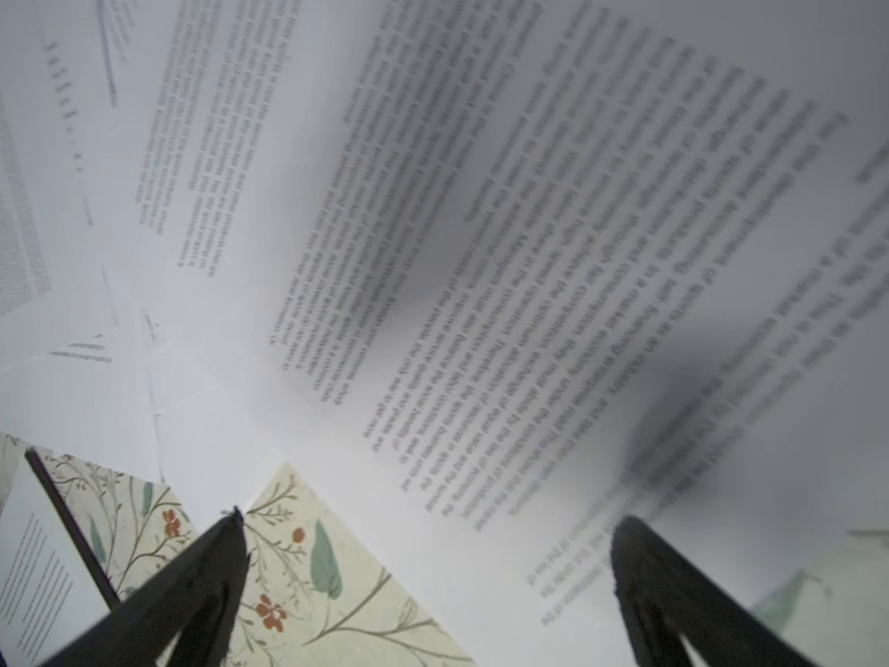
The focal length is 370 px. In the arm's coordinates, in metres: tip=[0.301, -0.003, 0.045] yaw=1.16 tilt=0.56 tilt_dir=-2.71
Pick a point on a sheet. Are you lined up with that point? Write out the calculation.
Sheet: at (11, 295)
Spot straight below the gripper: (472, 475)
Offset right in the picture ~ -0.321 m
Offset up in the picture ~ 0.052 m
Picture right, in the arm's axes = (cos(yaw), sin(yaw)) = (cos(1.16), sin(1.16)) = (0.399, 0.917)
Picture up, in the arm's axes = (-sin(yaw), cos(yaw)) = (-0.917, 0.399)
Move = offset right * picture right + offset up * picture up = -0.321 * (0.399, 0.917) + 0.052 * (-0.917, 0.399) = (-0.176, -0.274) m
Goal = tip + move = (0.301, -0.003) + (-0.176, -0.274) = (0.125, -0.277) m
Length of the move = sqrt((-0.176)**2 + (-0.274)**2) = 0.326 m
Lined up (within 0.02 m)? 0.326 >= 0.02, so no
